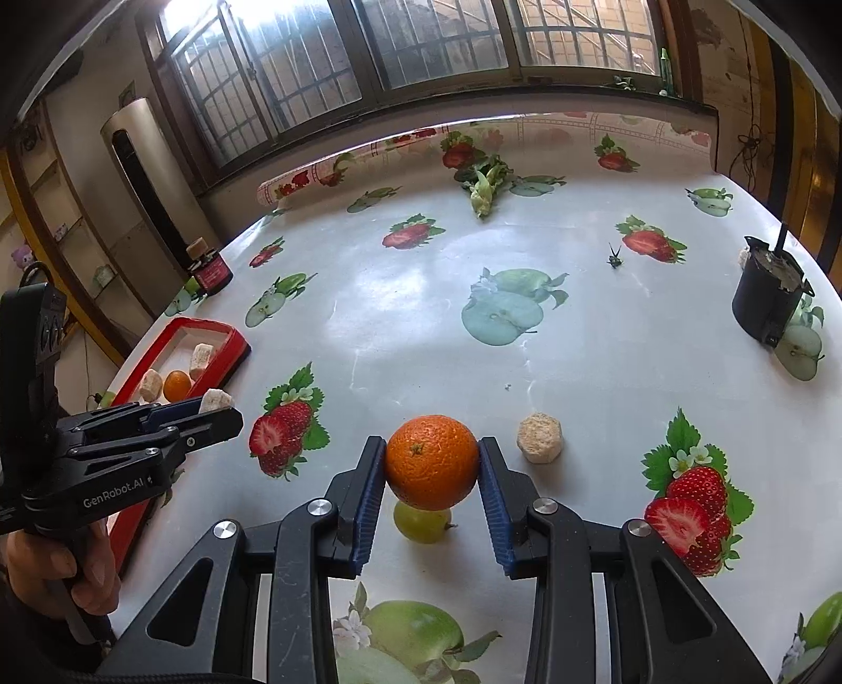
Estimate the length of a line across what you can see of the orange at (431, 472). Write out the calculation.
Physical span ≈ 3.5 cm
Opposite edges: (430, 511), (433, 414)
Span in the image = √((433 − 430)² + (511 − 414)²) = 97 px
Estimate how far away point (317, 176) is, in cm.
49.4
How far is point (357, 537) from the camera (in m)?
0.072
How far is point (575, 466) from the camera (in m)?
0.150
